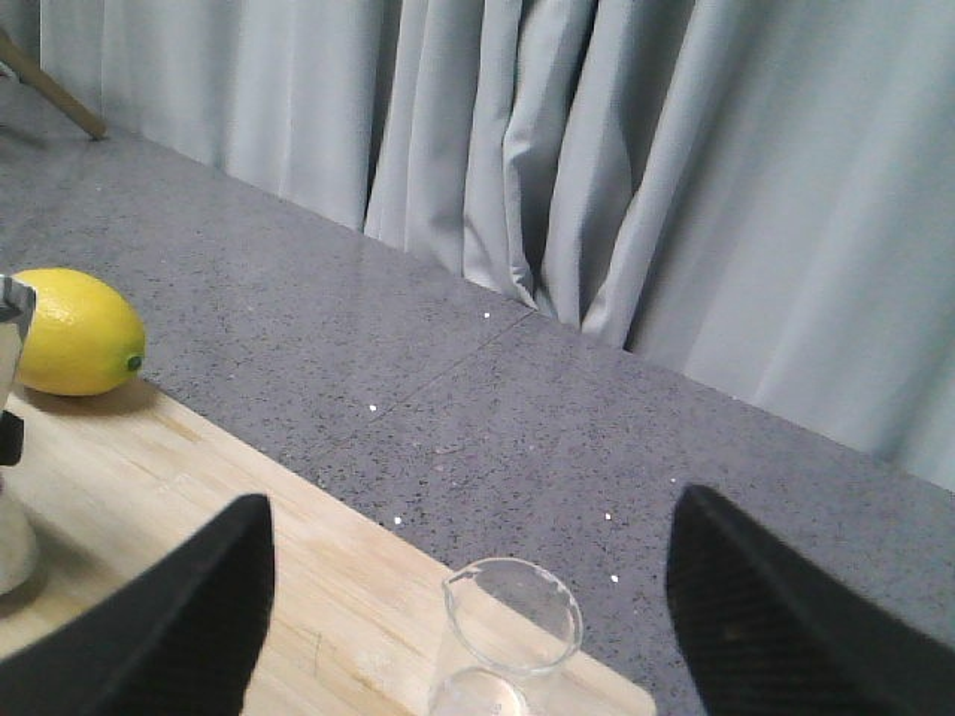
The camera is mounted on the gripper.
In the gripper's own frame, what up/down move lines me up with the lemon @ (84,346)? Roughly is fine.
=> Down: 6 cm.
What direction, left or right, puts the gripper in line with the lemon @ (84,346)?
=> Left.
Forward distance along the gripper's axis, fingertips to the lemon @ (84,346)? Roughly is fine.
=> Around 25 cm.
